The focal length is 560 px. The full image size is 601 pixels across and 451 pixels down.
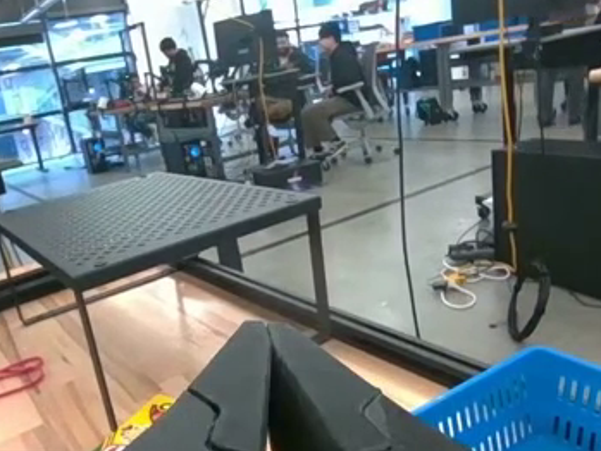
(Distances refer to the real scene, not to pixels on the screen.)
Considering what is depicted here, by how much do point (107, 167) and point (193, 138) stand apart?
2.670 feet

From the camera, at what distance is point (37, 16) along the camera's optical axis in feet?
13.255

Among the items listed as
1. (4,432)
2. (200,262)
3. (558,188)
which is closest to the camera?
(4,432)

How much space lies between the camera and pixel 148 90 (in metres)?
4.296

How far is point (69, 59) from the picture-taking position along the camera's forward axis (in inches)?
163.96

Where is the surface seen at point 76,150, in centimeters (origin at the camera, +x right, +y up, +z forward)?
(-173.3, 58.4, 414.9)

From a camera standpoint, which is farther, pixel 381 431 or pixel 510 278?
pixel 510 278

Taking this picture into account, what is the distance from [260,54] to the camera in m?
3.705

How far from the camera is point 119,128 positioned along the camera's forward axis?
4103 mm

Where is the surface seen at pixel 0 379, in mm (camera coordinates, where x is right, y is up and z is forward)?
(-292, -150, 503)

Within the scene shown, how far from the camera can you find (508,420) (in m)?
0.350

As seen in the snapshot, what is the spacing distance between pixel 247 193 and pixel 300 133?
350.3 centimetres

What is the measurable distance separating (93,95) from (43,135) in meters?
0.493

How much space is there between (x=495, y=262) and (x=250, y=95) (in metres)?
1.936

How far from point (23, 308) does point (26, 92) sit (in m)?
3.880

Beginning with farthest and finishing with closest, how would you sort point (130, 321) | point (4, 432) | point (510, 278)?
point (510, 278), point (130, 321), point (4, 432)

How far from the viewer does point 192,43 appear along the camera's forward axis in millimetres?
4646

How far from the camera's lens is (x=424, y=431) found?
66 millimetres

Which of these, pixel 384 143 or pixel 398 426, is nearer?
pixel 398 426

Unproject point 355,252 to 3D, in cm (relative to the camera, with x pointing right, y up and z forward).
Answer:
(28.3, -14.6, 307.2)

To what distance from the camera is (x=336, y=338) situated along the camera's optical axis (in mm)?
515

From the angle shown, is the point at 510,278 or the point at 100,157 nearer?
the point at 510,278

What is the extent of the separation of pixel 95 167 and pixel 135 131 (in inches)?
16.17
